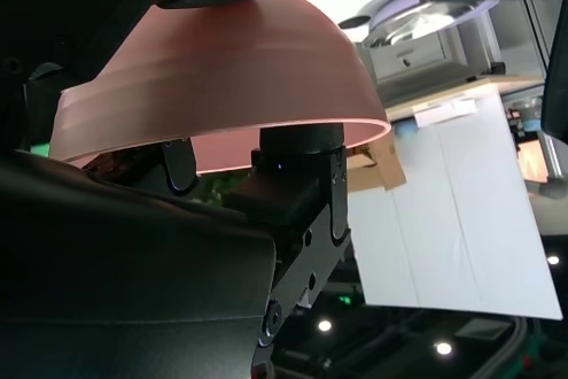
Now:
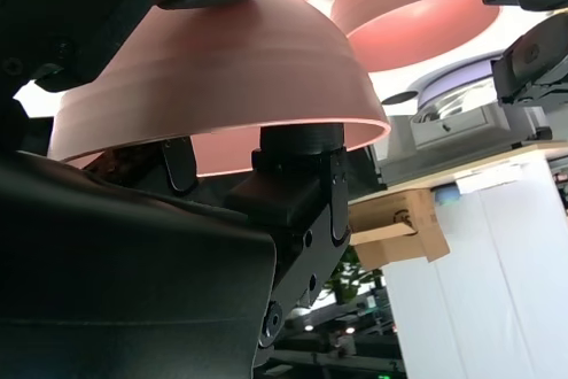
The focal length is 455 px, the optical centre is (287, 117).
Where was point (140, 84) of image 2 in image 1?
moved
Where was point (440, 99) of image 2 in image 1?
[389, 21]
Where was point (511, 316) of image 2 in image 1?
[459, 239]
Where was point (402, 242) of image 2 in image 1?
[361, 173]
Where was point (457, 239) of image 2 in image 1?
[413, 170]
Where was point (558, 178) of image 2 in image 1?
[512, 115]
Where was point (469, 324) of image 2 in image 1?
[422, 247]
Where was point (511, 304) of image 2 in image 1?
[460, 229]
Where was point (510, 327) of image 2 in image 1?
[457, 249]
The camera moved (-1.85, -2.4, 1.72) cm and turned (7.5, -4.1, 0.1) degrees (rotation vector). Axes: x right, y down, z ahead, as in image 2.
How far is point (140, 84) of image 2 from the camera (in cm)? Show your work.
Same point in image 1: it moved, so can't triangulate
Estimated depth ≈ 11.4 cm
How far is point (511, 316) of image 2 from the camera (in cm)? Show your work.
Same point in image 1: (459, 239)
Lens distortion: small
With the camera's turn undone = (459, 239) rotated by (-7.5, 4.1, -0.1) degrees = (507, 310)
Disparity in y = 310 - 316 = -6 px, too small to triangulate
Estimated depth ≈ 203.3 cm
